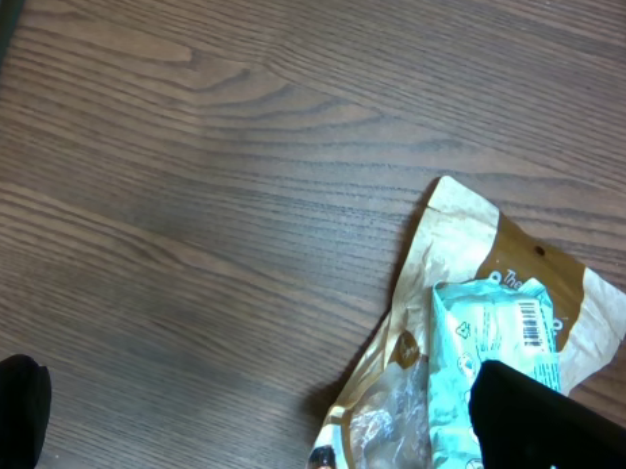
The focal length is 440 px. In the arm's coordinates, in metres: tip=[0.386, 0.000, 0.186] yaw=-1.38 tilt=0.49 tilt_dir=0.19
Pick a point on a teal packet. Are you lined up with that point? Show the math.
Teal packet: pixel (491, 319)
Spot straight below the gripper: (248, 288)
Error right in the image ≈ 0.132 m
Error up in the image ≈ -0.011 m
Image right, in the arm's axes = (cos(yaw), sin(yaw)) = (cos(-1.38), sin(-1.38)) = (0.190, -0.982)
Image up, in the arm's axes = (-sin(yaw), cos(yaw)) = (0.982, 0.190)
Move = error right × image right + error up × image up = 0.132 × (0.190, -0.982) + (-0.011) × (0.982, 0.190) = (0.014, -0.132) m
Goal = tip + move = (0.386, 0.000) + (0.014, -0.132) = (0.400, -0.132) m
Distance to move = √(0.014² + (-0.132)²) = 0.133 m
Lined up (within 0.02 m)? 0.133 ≥ 0.02, so no
